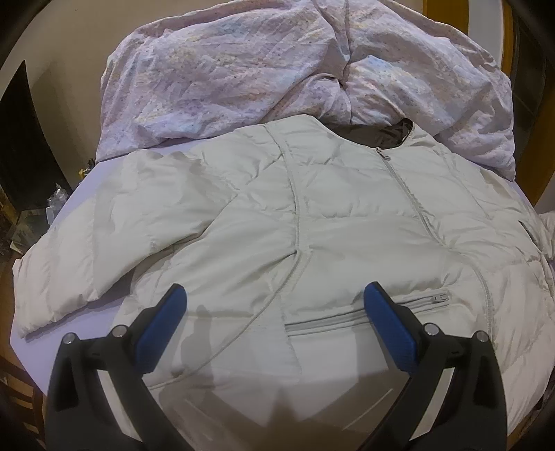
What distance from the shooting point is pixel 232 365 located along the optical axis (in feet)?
0.334

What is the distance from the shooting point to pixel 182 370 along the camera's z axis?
10.1 centimetres

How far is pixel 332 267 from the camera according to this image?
0.140 meters

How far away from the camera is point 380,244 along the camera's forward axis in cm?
15.0

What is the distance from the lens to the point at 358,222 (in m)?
0.186

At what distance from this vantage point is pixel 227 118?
13.54 inches

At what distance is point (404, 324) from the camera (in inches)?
2.74

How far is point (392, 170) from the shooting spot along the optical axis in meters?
0.267

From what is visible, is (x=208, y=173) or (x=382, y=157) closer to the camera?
(x=208, y=173)

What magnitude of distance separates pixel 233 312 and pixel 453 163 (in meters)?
0.442

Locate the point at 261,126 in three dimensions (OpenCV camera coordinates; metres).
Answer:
(-0.026, -0.165, 0.323)

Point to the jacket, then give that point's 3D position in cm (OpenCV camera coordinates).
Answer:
(312,226), at (3.3, -0.1, 19.1)

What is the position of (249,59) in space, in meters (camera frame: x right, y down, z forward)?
(-0.049, -0.297, 0.292)

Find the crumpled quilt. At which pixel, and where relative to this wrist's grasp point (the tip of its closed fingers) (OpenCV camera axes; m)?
(295, 69), offset (0.034, -0.315, 0.175)

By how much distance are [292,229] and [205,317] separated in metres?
0.103

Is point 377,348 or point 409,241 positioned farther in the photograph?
point 409,241

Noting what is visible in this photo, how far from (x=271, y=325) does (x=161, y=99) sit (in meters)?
0.433

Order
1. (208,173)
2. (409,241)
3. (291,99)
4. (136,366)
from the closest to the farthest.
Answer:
(136,366)
(409,241)
(208,173)
(291,99)

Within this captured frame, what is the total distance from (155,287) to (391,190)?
0.271 metres
